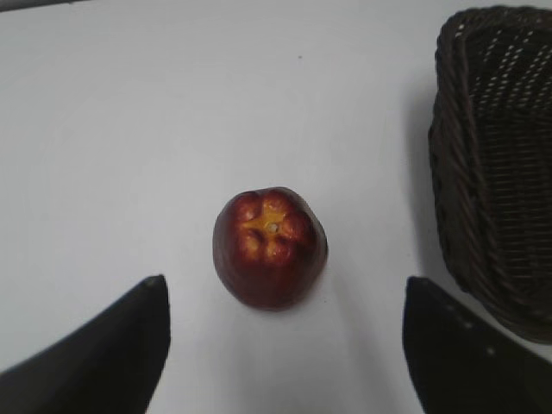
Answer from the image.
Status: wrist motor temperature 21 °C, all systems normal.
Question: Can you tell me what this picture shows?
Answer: A shiny dark red fruit that looks like an apple sits on a white surface beside a dark brown woven basket, with dark gripper fingers at the bottom edge.

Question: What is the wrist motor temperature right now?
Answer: 21 °C

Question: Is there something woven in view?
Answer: Yes, there is.

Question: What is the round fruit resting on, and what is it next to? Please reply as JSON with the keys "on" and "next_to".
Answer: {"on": "white surface", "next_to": "dark woven basket"}

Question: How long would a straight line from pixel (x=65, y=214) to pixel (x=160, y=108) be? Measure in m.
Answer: 0.103 m.

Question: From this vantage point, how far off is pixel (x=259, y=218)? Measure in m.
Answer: 0.234 m.

